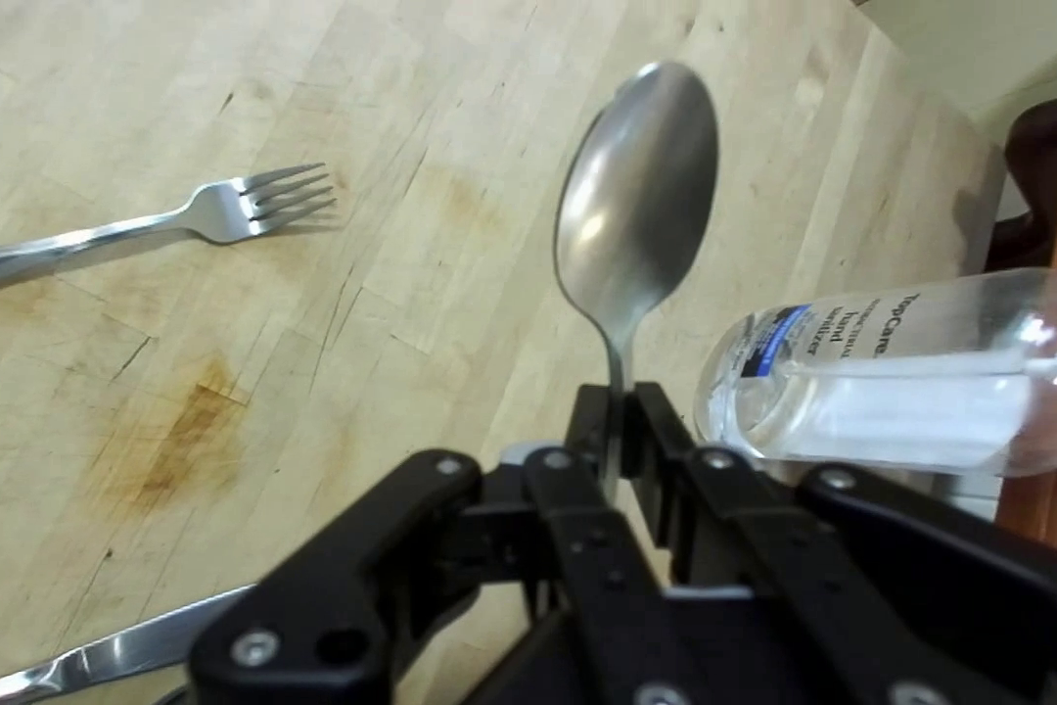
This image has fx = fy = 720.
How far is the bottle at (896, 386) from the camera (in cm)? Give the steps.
Real size ≈ 8.6 cm
Edge pixels: (896, 289), (896, 469)
Size in the image = 469 - 289 = 180 px
Distance from the camera = focal length × real size / size in the image = 720 × 8.6 / 180 = 34.4 cm
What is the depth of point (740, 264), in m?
0.459
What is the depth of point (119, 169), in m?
0.306
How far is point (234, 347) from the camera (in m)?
0.322
